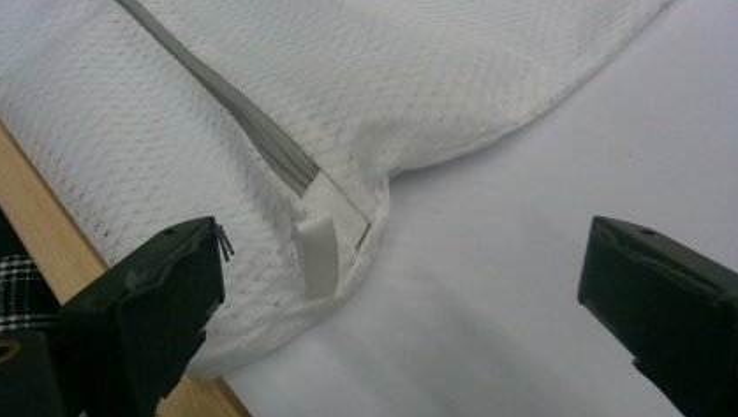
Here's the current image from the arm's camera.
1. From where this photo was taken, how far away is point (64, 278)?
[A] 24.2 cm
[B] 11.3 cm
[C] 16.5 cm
C
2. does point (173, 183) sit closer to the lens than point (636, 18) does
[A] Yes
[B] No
A
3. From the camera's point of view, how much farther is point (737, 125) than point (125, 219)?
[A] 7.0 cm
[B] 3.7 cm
B
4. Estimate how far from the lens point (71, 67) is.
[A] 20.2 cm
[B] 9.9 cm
A
